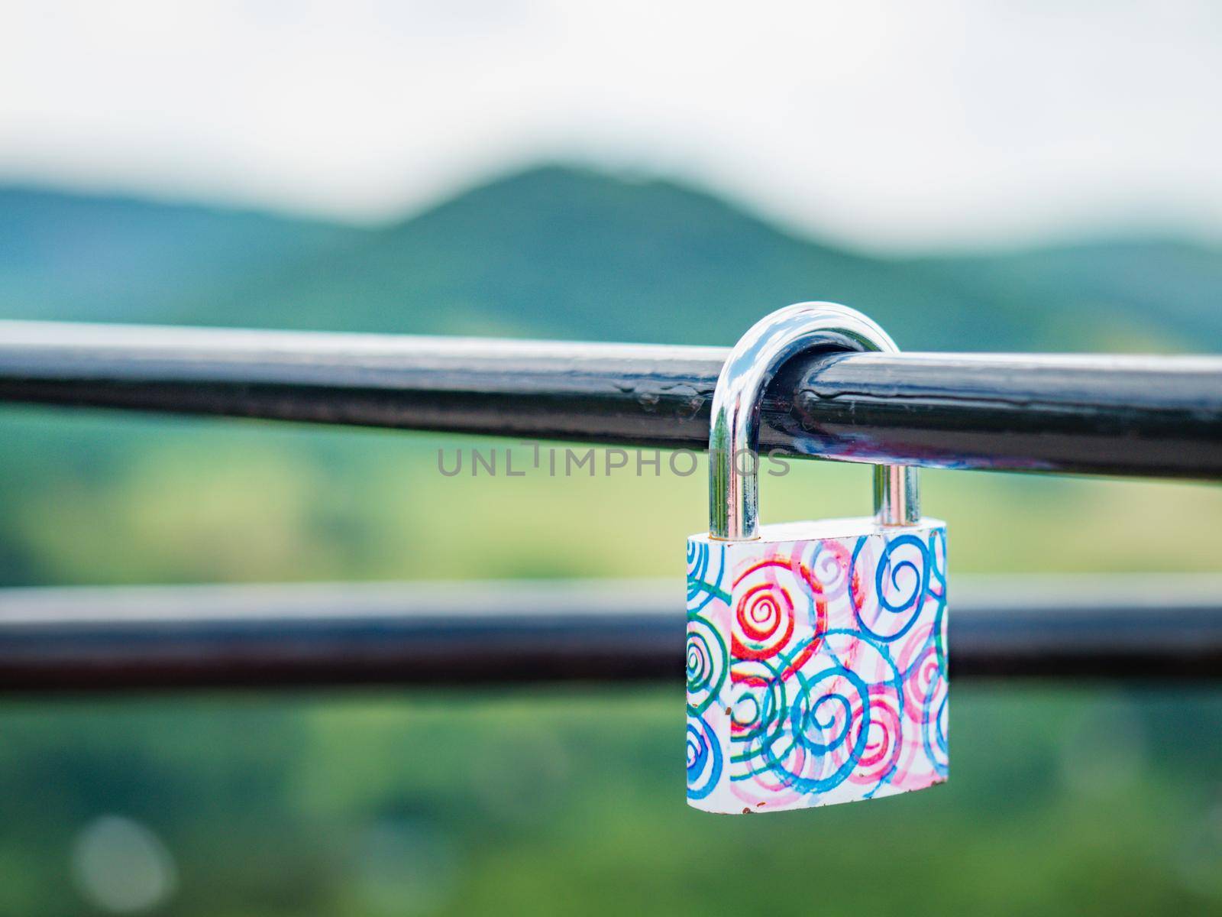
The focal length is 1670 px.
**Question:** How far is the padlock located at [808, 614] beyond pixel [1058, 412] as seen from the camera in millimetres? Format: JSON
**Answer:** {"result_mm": 58}

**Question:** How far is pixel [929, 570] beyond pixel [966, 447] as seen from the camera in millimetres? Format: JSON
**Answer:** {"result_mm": 65}

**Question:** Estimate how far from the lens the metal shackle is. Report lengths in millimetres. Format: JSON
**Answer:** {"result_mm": 225}

